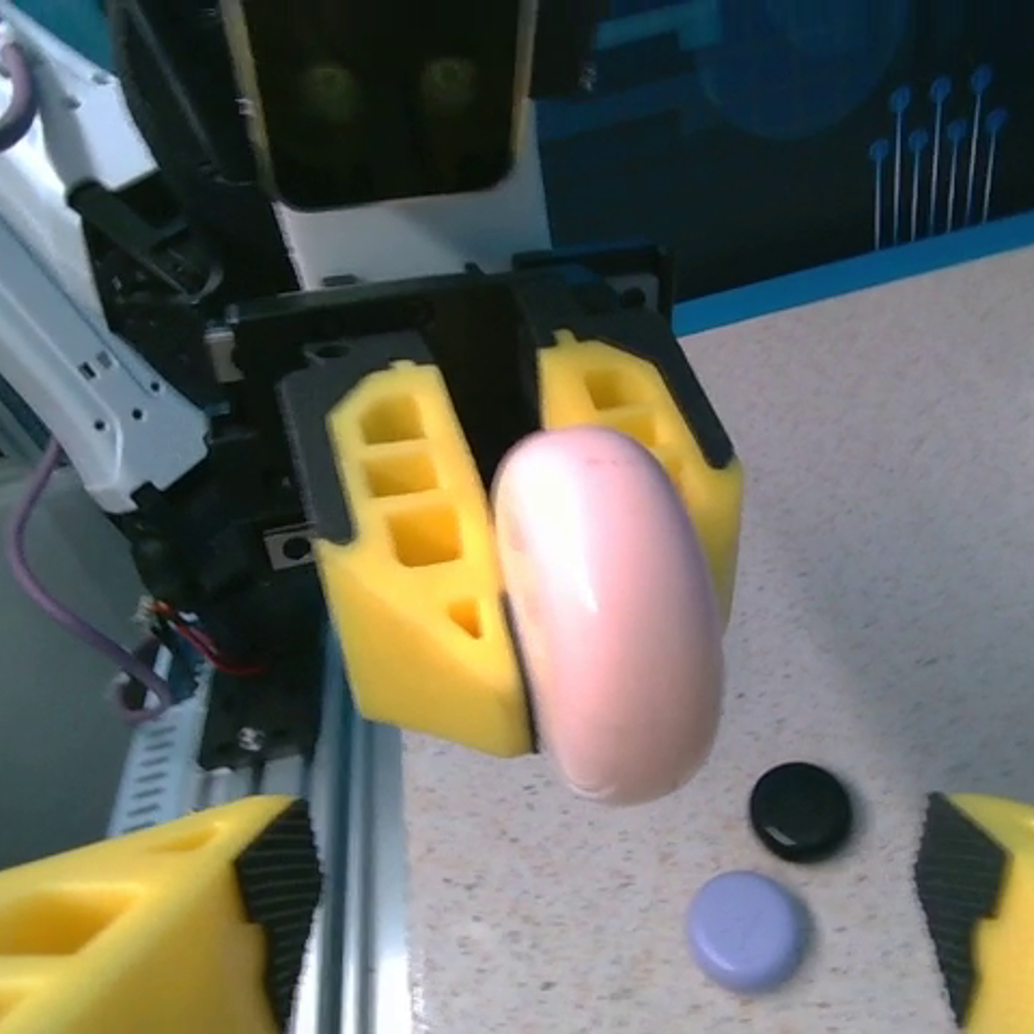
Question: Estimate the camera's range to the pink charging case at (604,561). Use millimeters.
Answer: Estimated at 91 millimeters.

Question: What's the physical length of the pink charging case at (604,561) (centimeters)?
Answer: About 4.5 centimeters, I think.

